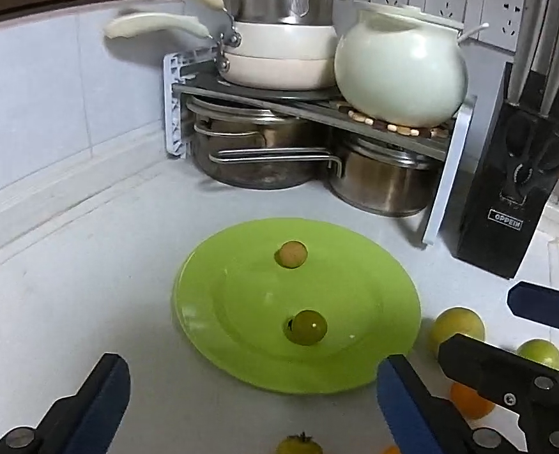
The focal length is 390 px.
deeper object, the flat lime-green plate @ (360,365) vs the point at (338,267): The point at (338,267)
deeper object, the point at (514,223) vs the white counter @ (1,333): The point at (514,223)
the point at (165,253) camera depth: 40.3 cm
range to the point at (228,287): 35.8 cm
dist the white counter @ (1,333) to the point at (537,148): 53.7 cm
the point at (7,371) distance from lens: 25.2 cm
